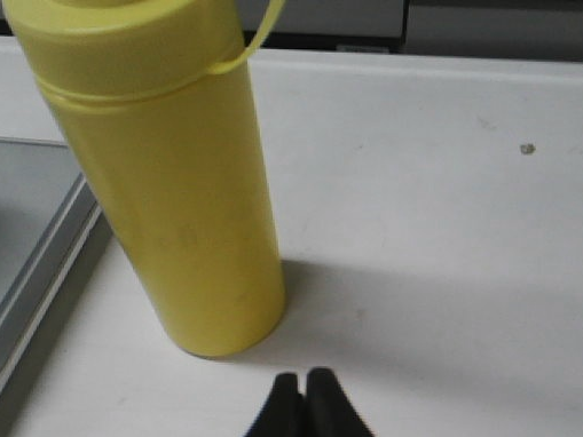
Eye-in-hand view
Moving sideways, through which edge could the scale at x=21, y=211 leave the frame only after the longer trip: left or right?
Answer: right
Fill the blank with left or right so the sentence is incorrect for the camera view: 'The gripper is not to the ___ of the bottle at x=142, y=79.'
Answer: right
